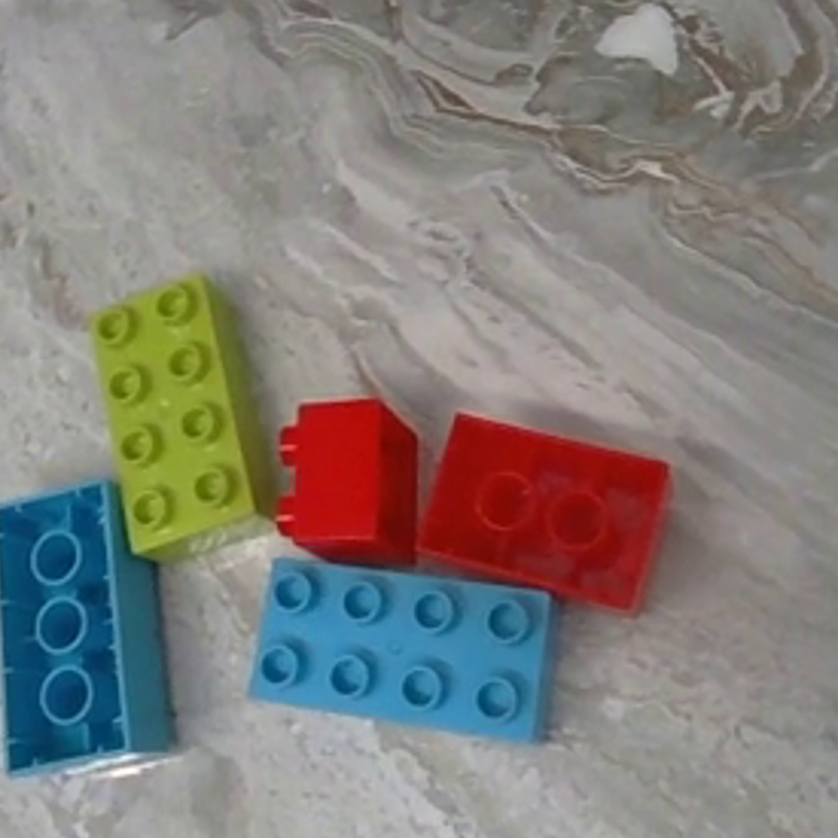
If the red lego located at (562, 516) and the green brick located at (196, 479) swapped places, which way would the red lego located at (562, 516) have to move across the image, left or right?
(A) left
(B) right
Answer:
A
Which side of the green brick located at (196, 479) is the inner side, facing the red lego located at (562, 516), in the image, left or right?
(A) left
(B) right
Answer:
B
